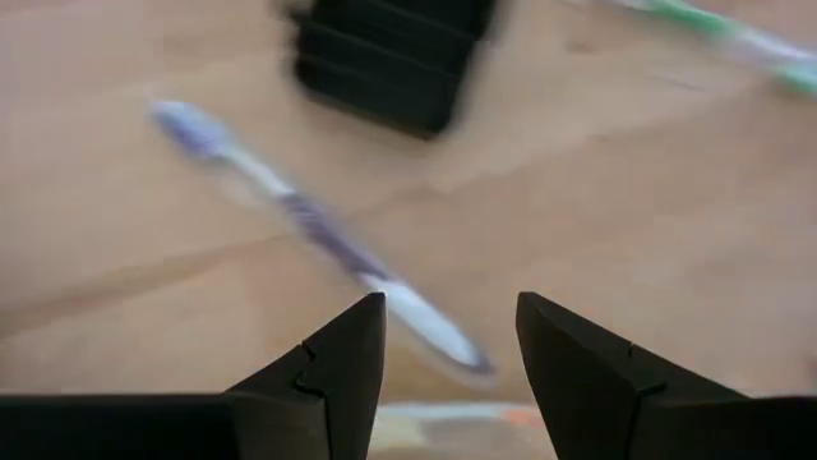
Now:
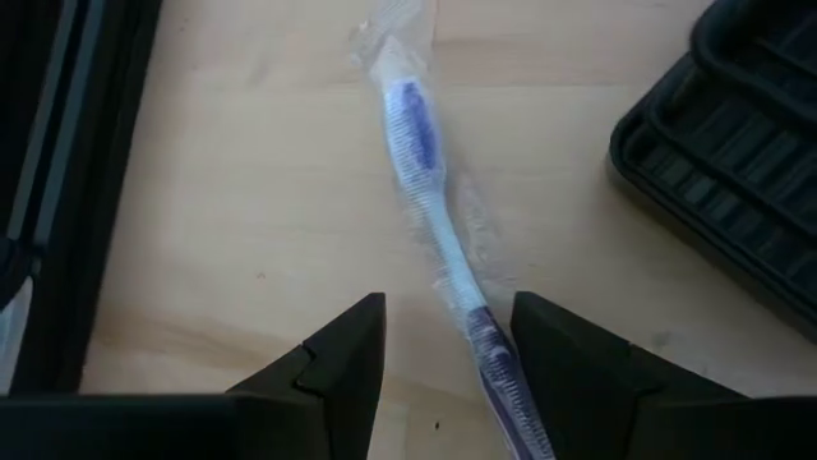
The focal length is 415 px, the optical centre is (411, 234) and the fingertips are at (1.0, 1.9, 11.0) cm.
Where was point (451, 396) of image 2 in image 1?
[260, 243]
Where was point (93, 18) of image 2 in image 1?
out of view
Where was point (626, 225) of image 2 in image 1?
[322, 117]
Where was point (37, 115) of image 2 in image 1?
out of view
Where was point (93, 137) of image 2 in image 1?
out of view
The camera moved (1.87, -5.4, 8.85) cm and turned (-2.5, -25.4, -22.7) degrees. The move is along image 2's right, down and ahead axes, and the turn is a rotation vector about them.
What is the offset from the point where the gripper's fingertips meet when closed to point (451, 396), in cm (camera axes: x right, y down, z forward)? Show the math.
In image 1: (260, 243)
Lens distortion: small
Corrected for the turn = (260, 243) rotated by (2.5, 25.4, 22.7) degrees = (457, 204)
Parallax in y = 204 - 396 = -192 px
Pixels from centre = 204 - 234 = -30 px
Depth = (focal length * move down - pixels from centre * move ahead) / parallax = (415 * (-5.4) - (-30) * 8.85) / (-192) = (-2241 - (-265.5)) / (-192) = -1975.5 / (-192) = 10.3 cm
Right of the camera = (x - centre x) * depth / focal length = (451 - 411) * 10.3 / 415 = 1.0 cm
Down from the camera = (y - centre y) * depth / focal length = (396 - 234) * 10.3 / 415 = 4.0 cm
From the fingertips = (right, down, depth) - fingertips = (1.0, 4.0, 10.3) - (1.0, 1.9, 11.0) = (0.0, 2.1, -0.7) cm
If I closed now, would that point be between the fingertips? no
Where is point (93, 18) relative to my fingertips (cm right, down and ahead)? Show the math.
In image 1: out of view, so can't triangulate
Estimated depth ~ 13.0 cm
Right of the camera = (x - centre x) * depth / focal length = (93 - 411) * 13.0 / 415 = -10.0 cm
Down from the camera = (y - centre y) * depth / focal length = (18 - 234) * 13.0 / 415 = -6.8 cm
From the fingertips = (right, down, depth) - fingertips = (-10.0, -6.8, 13.0) - (1.0, 1.9, 11.0) = (-11.0, -8.7, 2.0) cm
If I closed now, would that point be between the fingertips? no
